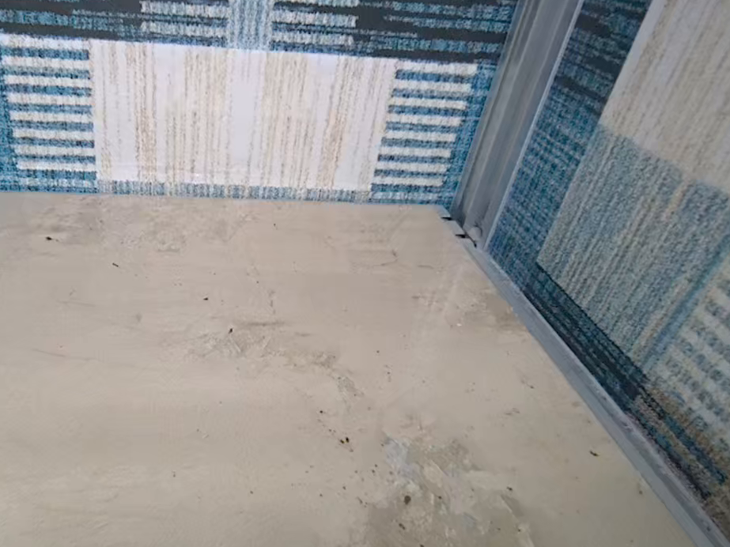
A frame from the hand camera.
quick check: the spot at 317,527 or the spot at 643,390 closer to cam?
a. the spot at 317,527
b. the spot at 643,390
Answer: a.
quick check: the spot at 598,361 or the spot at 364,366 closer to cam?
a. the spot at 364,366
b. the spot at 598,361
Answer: a.
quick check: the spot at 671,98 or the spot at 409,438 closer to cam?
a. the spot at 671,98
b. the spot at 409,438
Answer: b.
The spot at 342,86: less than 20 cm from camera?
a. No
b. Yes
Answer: a.
